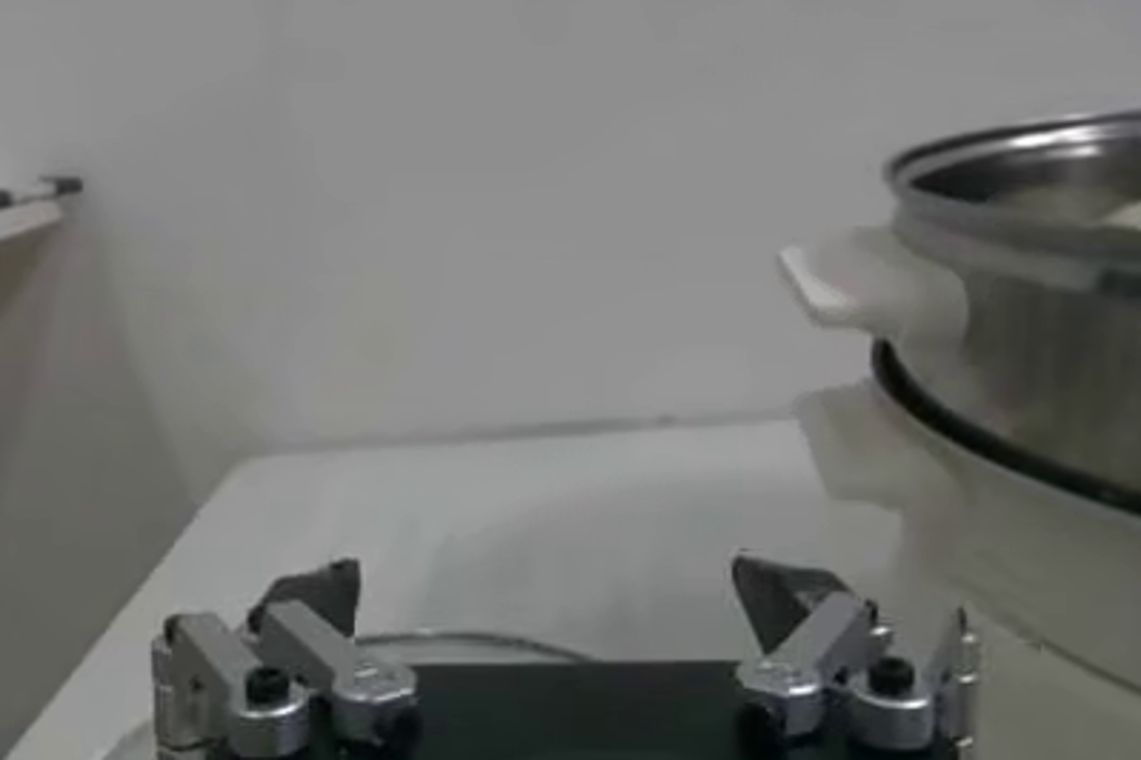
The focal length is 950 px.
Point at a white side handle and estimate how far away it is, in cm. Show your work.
Location: (882, 292)
Edges: (793, 285), (962, 285)
Size in the image = 962 - 793 = 169 px
Physical size ~ 5.3 cm
Depth = focal length * physical size / size in the image = 950 * 5.3 / 169 = 29.8 cm
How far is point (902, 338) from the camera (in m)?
0.296
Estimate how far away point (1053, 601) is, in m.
0.271
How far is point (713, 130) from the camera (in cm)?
64.9
